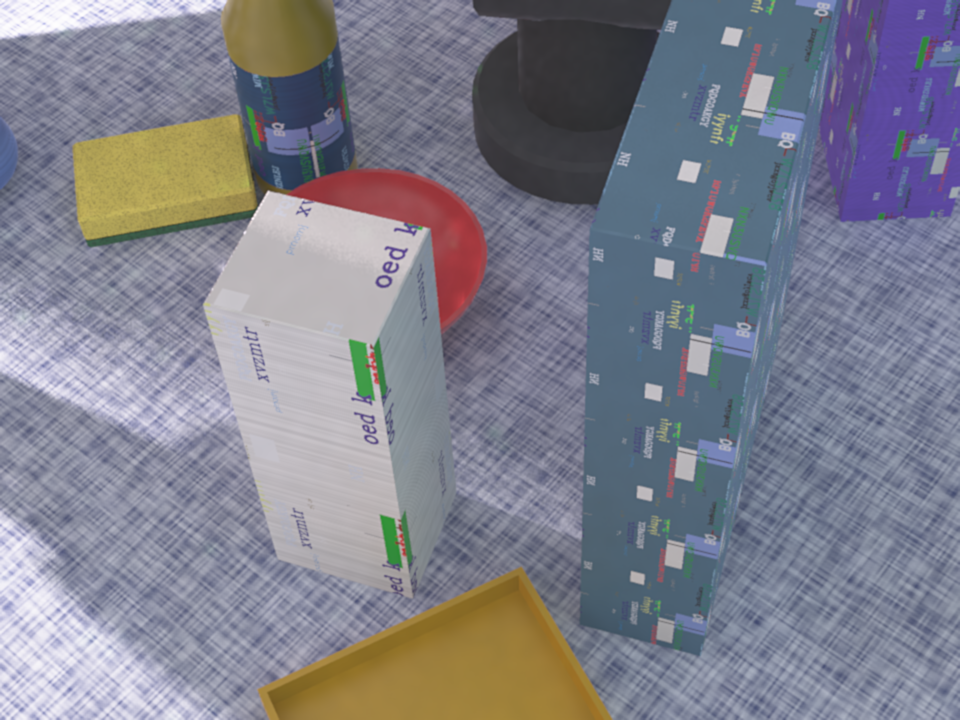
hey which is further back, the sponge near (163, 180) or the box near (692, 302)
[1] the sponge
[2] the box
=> 1
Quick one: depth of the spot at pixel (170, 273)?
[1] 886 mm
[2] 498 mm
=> 1
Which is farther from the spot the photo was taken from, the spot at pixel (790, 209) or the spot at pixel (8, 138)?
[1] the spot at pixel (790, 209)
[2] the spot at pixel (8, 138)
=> 2
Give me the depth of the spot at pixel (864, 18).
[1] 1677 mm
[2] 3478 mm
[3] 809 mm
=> 3
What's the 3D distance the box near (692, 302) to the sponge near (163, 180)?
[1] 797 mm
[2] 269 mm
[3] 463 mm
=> 3
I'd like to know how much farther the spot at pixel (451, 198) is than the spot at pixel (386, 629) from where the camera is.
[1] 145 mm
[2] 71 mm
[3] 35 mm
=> 1
